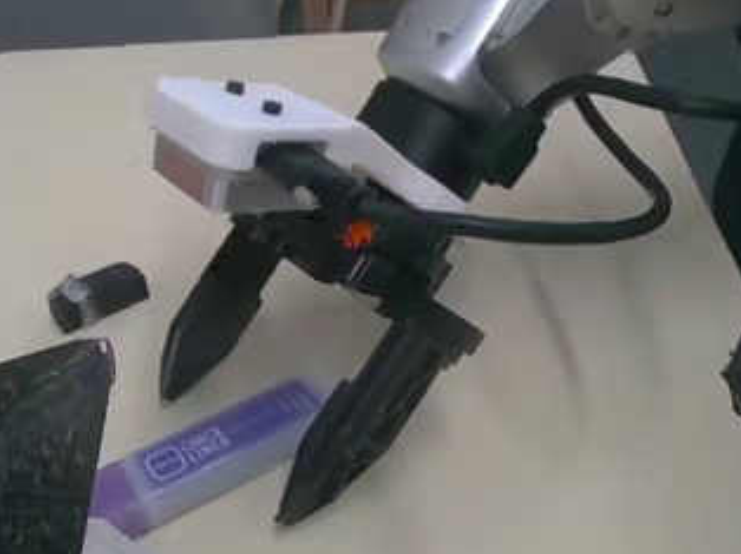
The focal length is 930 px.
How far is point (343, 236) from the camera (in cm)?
27.2
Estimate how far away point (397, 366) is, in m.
0.280
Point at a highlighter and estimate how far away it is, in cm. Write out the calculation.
Pixel: (164, 465)
Endpoints: (196, 422), (230, 489)
Size in pixels = sqrt((230 - 196)^2 + (489 - 422)^2) = 75 px
Physical size ≈ 2.5 cm
Distance from the camera = focal length * physical size / size in pixels = 930 * 2.5 / 75 = 31.0 cm
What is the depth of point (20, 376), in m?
0.085
